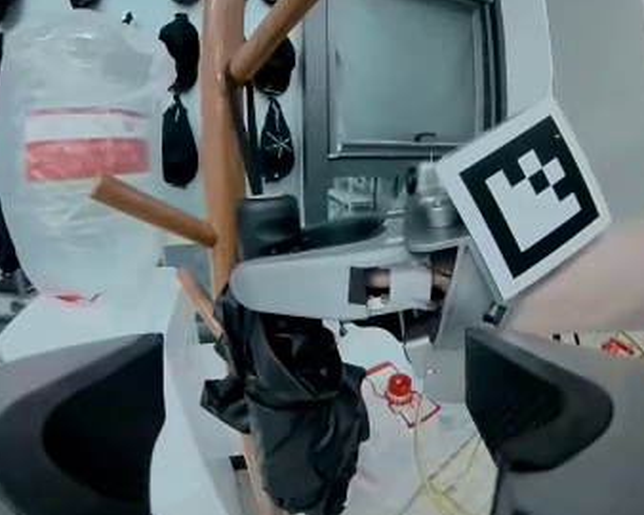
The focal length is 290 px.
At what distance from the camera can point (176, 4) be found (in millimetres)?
683

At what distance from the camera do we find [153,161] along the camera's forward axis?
44.0 centimetres

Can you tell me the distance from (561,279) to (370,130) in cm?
103.0

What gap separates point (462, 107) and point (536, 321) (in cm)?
130.3

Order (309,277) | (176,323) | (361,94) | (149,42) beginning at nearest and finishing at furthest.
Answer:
(309,277), (149,42), (176,323), (361,94)

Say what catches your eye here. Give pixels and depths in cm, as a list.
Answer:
- coat rack [225, 69]: 16.4 cm

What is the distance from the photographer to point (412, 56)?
37.58 inches

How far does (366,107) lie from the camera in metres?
0.983

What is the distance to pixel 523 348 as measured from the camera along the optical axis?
6.9cm

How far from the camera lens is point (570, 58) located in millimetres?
698

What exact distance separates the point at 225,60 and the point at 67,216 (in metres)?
0.341

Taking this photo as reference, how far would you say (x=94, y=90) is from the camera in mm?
292

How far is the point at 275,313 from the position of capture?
0.156 m

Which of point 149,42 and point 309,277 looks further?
point 149,42

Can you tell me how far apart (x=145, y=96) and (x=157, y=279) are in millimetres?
364

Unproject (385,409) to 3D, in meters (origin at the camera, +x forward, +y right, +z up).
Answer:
(0.724, 0.160, -0.397)

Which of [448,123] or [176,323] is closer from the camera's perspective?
[176,323]

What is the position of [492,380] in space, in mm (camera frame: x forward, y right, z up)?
(76, 49, -38)
